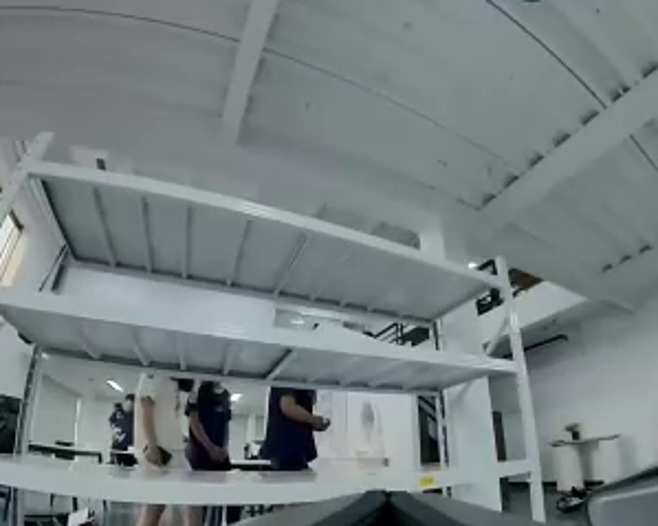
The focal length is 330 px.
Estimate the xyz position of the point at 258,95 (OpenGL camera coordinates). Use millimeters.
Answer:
(-399, 933, -1842)

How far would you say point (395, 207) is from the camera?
218.6cm

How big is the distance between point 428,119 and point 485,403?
1.672m

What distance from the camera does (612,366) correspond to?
3.515 m

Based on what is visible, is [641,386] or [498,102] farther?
[641,386]

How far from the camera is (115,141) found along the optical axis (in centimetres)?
174.8

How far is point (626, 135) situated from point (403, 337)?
438.8 centimetres

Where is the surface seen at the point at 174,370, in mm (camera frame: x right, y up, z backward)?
(-624, -404, -1241)

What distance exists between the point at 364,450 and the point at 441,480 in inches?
139.34

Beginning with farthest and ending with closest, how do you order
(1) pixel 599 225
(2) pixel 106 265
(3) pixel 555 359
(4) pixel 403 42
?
1. (3) pixel 555 359
2. (1) pixel 599 225
3. (4) pixel 403 42
4. (2) pixel 106 265

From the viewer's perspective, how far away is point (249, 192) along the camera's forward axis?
2.897m

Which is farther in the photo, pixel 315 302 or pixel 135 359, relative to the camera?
pixel 315 302

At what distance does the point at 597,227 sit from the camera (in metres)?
2.544

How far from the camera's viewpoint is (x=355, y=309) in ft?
5.633

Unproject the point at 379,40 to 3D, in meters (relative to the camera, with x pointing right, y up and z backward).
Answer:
(0.214, 1.112, -1.558)

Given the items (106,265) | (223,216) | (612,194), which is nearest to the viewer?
(223,216)

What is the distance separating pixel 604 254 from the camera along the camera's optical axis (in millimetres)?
2859

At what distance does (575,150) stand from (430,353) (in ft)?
6.010

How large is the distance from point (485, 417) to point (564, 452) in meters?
3.838

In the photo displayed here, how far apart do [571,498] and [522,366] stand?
2750mm

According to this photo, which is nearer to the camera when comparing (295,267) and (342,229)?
(342,229)

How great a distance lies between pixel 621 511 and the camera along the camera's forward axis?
102 millimetres

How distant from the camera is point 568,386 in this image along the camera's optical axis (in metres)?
4.048
